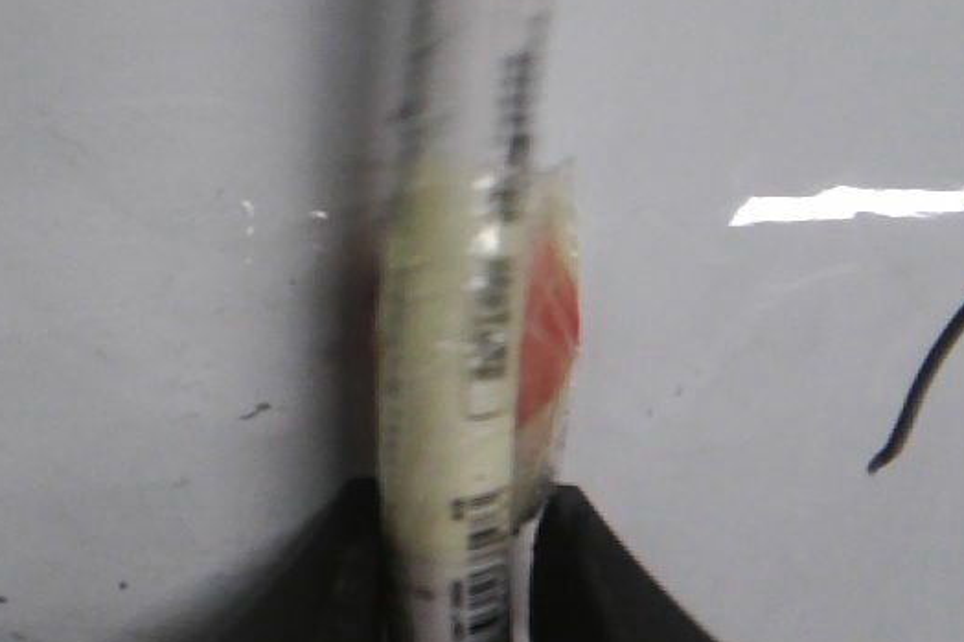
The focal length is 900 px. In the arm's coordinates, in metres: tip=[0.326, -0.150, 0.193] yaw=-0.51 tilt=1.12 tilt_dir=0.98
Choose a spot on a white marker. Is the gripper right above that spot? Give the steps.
White marker: pixel (470, 442)
Spot straight below the gripper: (457, 550)
Offset right in the picture: about -0.006 m
Offset up in the picture: about -0.004 m
Picture right, in the arm's axes = (cos(yaw), sin(yaw)) = (cos(-0.51), sin(-0.51)) = (0.873, -0.488)
Picture up, in the arm's axes = (-sin(yaw), cos(yaw)) = (0.488, 0.873)
Move = offset right * picture right + offset up * picture up = -0.006 * (0.873, -0.488) + (-0.004) * (0.488, 0.873) = (-0.007, -0.001) m
New position = tip + move = (0.326, -0.150) + (-0.007, -0.001) = (0.319, -0.151) m
Length of the move = sqrt((-0.007)^2 + (-0.001)^2) = 0.007 m
Lined up (within 0.02 m)? 0.007 < 0.02, so yes
